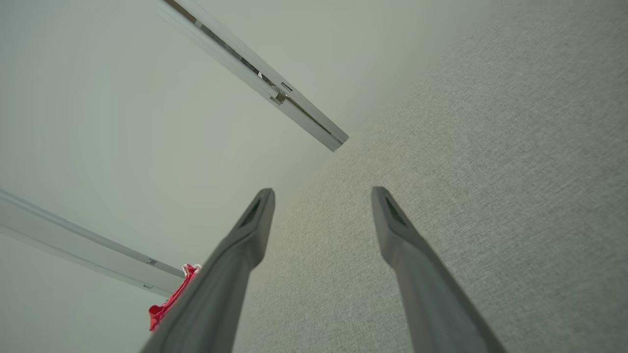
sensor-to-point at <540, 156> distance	168 mm.
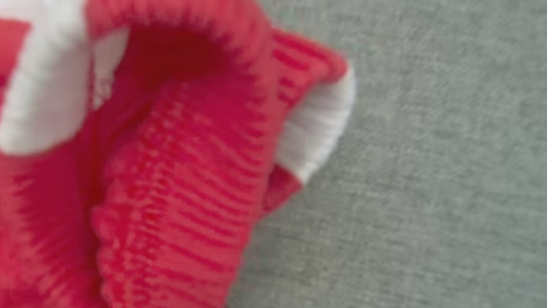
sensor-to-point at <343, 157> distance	100 mm.
